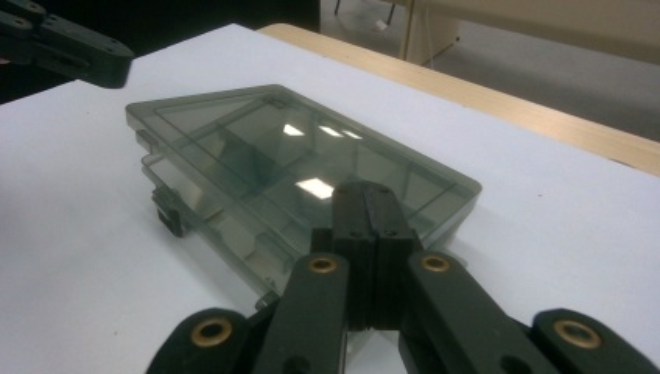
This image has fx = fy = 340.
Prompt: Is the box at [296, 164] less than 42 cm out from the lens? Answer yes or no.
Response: Yes.

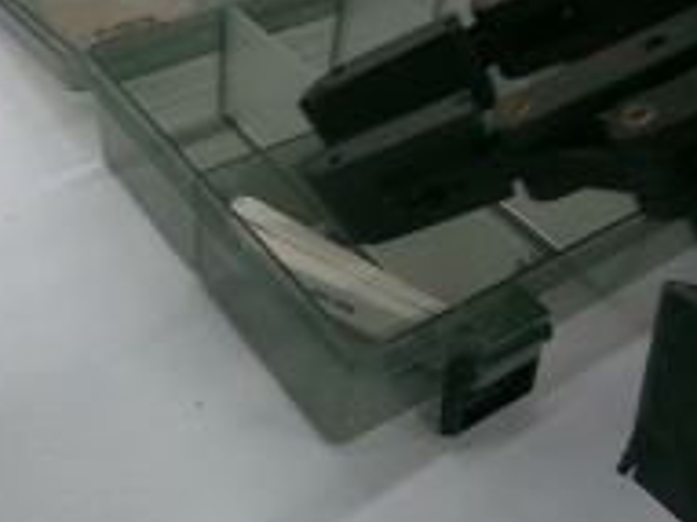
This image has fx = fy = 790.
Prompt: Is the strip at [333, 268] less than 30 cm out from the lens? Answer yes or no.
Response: Yes.

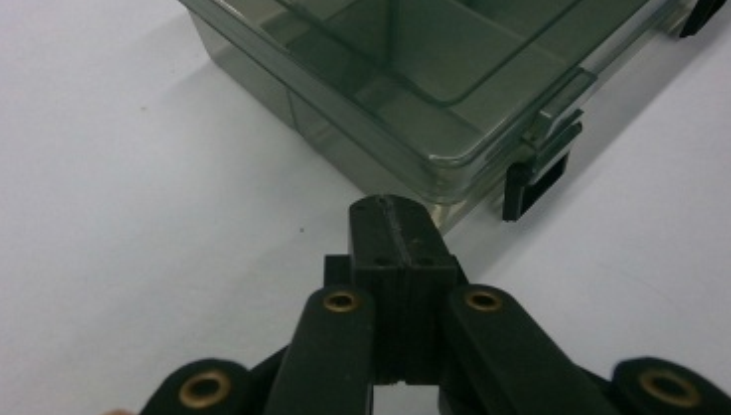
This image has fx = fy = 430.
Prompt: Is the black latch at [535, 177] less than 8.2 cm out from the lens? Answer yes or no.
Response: No.

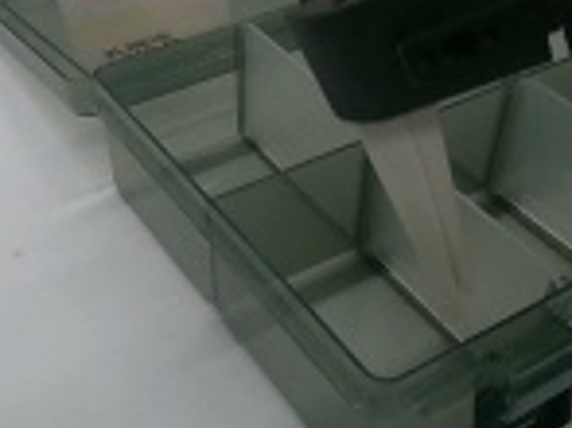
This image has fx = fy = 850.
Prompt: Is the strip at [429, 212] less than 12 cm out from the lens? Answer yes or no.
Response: No.

